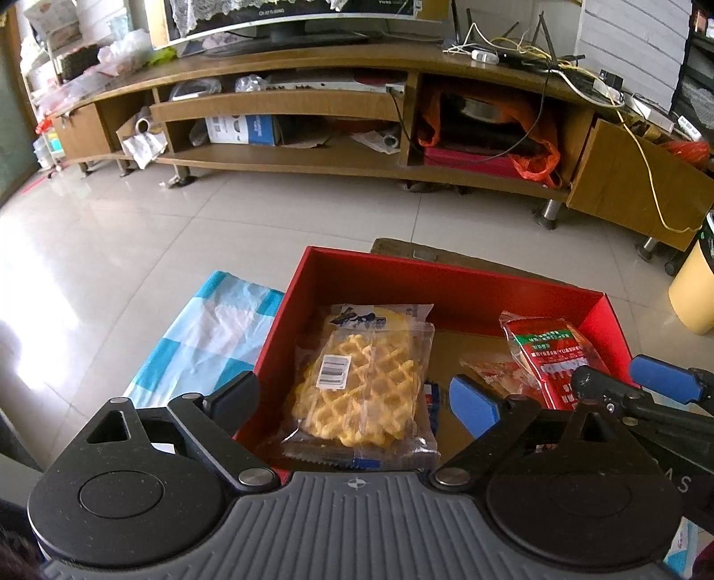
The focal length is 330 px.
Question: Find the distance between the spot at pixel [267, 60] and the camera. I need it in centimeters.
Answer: 55.7 cm

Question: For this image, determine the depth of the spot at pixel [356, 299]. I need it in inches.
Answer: 11.6 in

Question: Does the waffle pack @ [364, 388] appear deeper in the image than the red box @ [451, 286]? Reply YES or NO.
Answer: NO

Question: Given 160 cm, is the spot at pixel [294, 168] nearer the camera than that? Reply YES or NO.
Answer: YES

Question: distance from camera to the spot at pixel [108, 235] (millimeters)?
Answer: 813 mm

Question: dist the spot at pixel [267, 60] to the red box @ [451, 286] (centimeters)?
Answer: 63.5 cm

